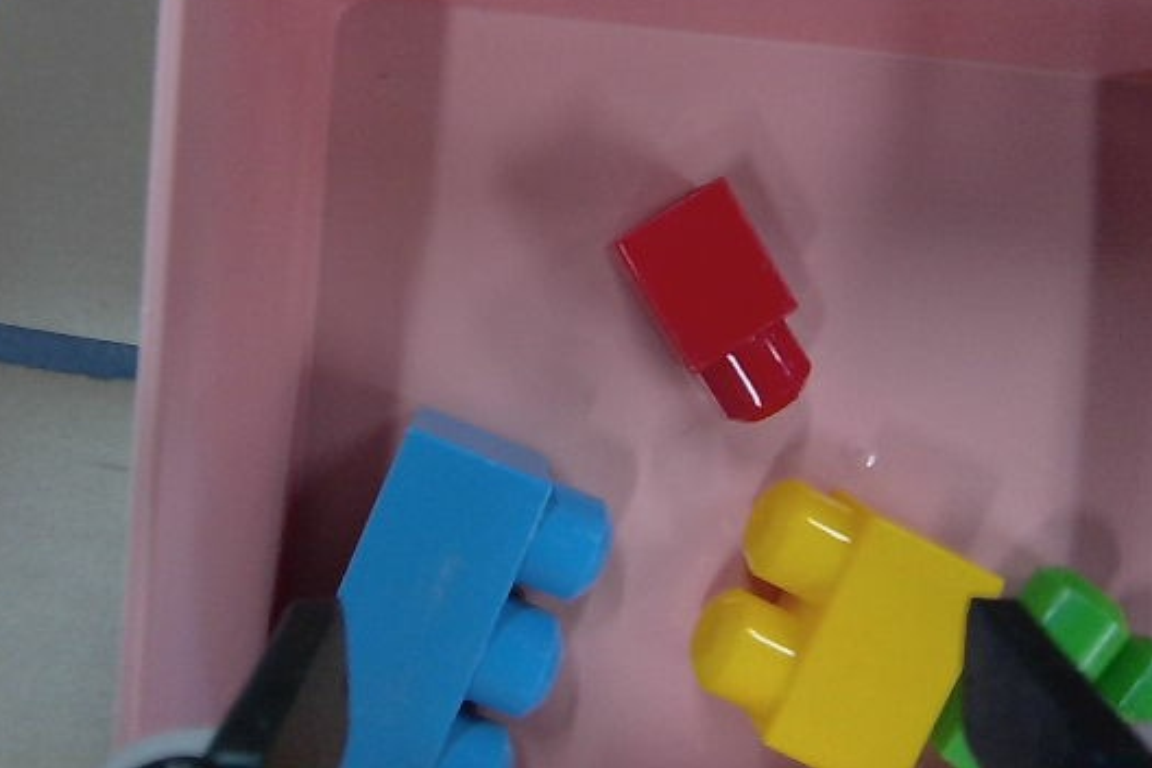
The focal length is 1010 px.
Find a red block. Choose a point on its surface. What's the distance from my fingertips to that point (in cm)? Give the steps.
Where the fingertips would meet: pixel (662, 613), depth ≈ 16.0 cm
Red block: pixel (712, 295), depth ≈ 27.1 cm
Ahead = object depth - fingertip depth = 27.1 - 16.0 = 11.1 cm
Right of the fingertips ≈ 2.2 cm
Down from the fingertips ≈ -4.5 cm
Total distance = sqrt(ahead^2 + right^2 + down^2) = sqrt(11.1^2 + 2.2^2 + (-4.5)^2) = 12.2 cm
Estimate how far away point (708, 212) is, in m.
0.272
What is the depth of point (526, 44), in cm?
29.4
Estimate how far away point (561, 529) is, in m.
0.270
